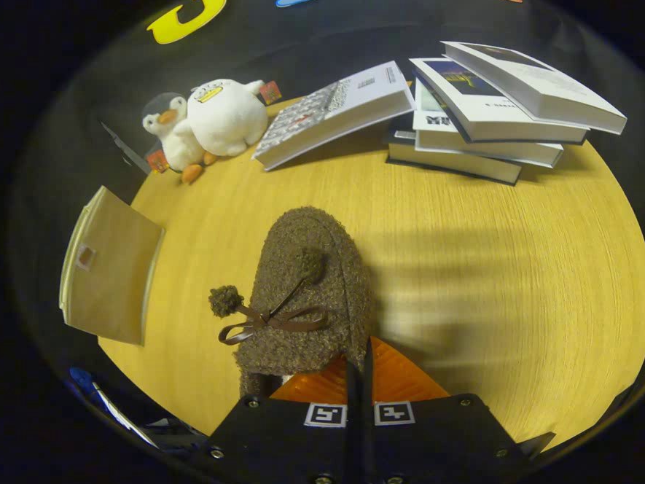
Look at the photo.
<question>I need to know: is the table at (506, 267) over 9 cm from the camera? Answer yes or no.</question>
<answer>Yes.</answer>
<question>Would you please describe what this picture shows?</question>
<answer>A gripper reaches over a round wooden surface that holds a brown fuzzy item with a bow, some plush toys, several books and a beige object.</answer>
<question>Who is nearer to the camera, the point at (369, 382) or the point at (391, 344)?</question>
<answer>The point at (369, 382).</answer>
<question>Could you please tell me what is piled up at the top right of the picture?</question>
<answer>It is a stack of thick books.</answer>
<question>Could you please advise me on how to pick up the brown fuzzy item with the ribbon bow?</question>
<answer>Grip it gently by its thick fuzzy body, taking care not to pull on the ribbon or pom-poms.</answer>
